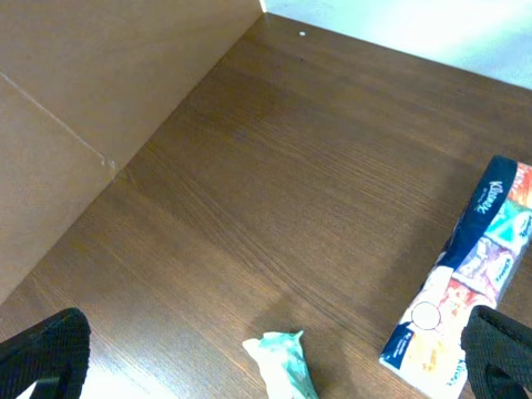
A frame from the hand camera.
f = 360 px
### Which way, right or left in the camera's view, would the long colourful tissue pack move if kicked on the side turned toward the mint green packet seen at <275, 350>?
right

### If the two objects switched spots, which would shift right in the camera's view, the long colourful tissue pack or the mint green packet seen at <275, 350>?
the mint green packet

